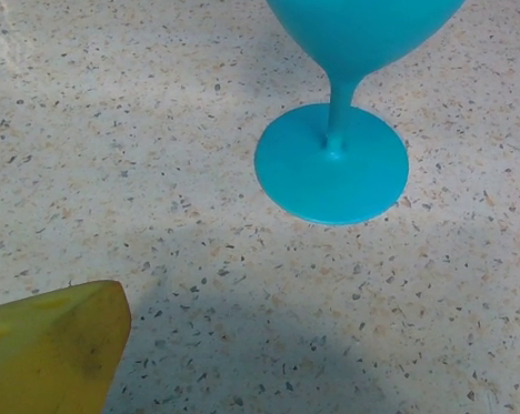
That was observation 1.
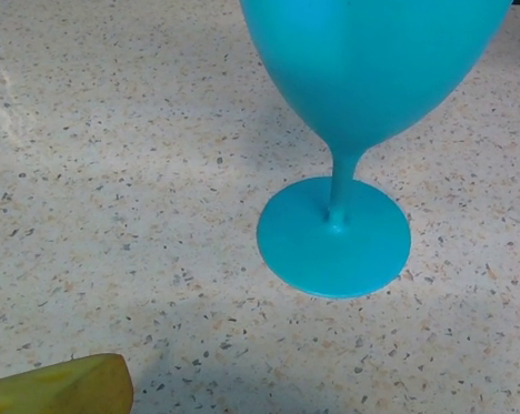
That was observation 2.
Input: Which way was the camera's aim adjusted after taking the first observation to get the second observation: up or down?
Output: up
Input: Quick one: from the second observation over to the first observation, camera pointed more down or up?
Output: down
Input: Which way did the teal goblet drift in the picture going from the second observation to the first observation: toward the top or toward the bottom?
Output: toward the top
